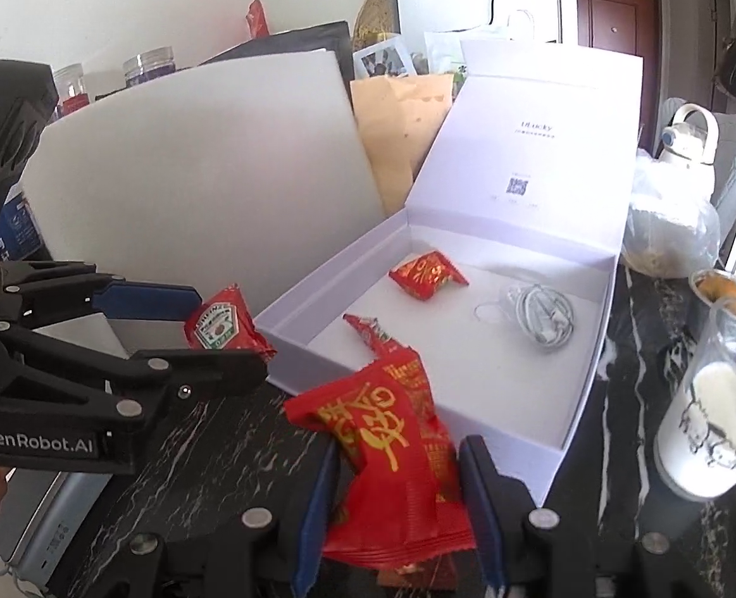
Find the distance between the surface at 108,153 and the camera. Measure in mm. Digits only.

238

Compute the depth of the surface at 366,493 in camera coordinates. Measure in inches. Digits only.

3.8

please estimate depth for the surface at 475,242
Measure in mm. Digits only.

382

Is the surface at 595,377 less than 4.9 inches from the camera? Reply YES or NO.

NO.

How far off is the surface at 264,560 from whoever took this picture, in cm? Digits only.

6.2

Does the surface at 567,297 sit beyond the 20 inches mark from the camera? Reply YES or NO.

NO.

